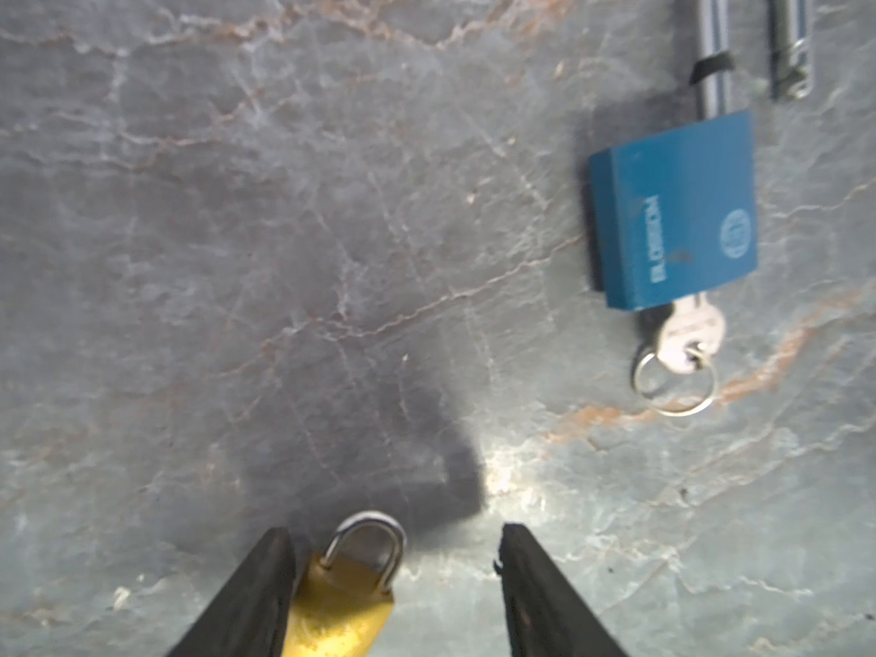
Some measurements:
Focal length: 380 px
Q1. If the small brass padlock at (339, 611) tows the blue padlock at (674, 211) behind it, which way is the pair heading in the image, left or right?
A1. Left

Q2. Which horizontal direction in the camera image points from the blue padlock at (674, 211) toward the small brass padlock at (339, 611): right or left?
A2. Left

